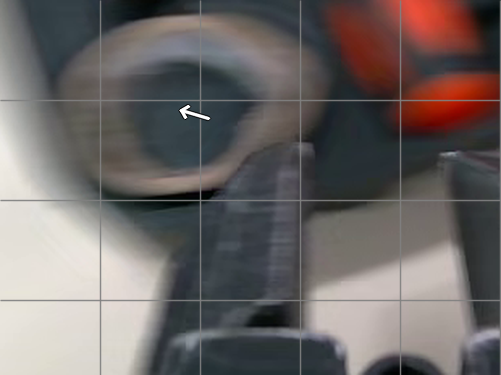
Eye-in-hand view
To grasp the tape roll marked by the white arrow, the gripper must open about 0.063 m.
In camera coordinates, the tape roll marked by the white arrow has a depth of 0.157 m.
